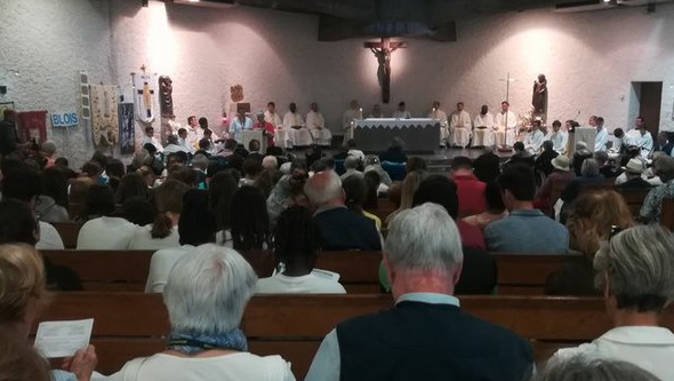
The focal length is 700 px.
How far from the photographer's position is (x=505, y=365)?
5.78ft

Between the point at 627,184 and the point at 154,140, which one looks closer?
the point at 627,184

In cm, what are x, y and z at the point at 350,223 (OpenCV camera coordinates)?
(8, 19, 403)

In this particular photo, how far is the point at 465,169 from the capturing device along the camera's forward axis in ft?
19.0

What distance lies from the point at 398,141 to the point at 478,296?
7492 millimetres

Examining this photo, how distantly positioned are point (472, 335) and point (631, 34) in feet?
51.4

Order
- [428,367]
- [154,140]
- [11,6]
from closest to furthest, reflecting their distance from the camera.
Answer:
[428,367] < [11,6] < [154,140]

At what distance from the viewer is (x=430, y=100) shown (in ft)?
61.5

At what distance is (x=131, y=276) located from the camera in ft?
12.4

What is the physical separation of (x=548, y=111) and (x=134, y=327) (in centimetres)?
1578

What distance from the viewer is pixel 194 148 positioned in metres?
14.4

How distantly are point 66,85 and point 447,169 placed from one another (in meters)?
7.19

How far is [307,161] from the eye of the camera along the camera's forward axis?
9.40 m

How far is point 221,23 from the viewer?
15.9m

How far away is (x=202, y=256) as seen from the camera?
6.61 ft

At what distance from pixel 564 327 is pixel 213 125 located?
45.5 feet

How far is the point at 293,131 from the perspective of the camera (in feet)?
55.3

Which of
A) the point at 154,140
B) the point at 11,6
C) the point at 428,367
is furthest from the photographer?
the point at 154,140

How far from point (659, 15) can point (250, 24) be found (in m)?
9.20

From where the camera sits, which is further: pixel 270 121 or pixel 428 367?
pixel 270 121

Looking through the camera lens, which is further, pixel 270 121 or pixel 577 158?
pixel 270 121

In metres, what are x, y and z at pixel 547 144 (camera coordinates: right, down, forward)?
(3.14, -0.68, 10.27)

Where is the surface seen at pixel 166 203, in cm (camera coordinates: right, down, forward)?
(-102, 8, 423)
